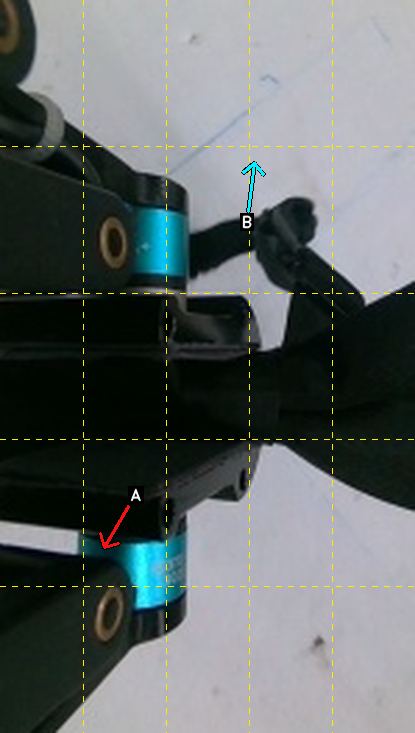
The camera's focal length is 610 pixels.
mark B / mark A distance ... 180 millimetres.
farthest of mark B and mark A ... Mark B.
